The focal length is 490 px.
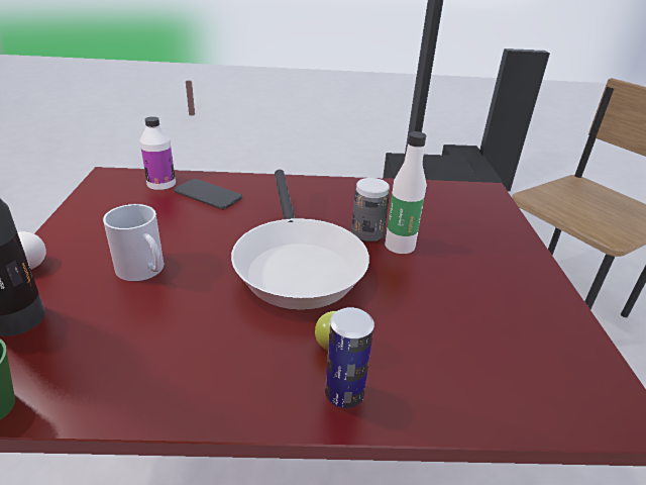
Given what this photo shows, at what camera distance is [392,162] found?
2247 mm

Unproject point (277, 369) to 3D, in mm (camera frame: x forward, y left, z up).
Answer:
(691, 65, -180)

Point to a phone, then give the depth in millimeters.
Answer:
(208,193), 1101 millimeters

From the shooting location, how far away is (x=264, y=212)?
3.468 ft

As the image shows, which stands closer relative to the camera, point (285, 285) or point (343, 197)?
point (285, 285)

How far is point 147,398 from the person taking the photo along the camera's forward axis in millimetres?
639

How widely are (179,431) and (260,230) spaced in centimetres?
41.6

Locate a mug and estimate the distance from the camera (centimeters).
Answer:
(134, 241), 80.0 centimeters

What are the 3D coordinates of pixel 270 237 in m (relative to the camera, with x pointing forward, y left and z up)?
(0.934, 0.102, 0.009)

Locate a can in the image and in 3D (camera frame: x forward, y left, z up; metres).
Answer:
(348, 357), at (0.584, -0.031, -0.137)

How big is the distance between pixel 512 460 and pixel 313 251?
0.486 metres

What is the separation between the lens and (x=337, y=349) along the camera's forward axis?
1.917 ft

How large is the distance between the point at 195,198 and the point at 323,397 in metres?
0.600

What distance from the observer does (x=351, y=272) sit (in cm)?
88.4

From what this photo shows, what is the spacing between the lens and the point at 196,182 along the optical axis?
1144 mm

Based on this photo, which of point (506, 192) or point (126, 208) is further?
point (506, 192)

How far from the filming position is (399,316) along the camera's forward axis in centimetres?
79.6

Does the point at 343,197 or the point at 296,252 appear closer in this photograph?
the point at 296,252

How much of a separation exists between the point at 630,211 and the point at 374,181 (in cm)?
129.1

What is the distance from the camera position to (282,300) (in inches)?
30.46

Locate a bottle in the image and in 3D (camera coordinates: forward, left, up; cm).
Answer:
(156, 156), at (107.8, 36.7, 19.1)
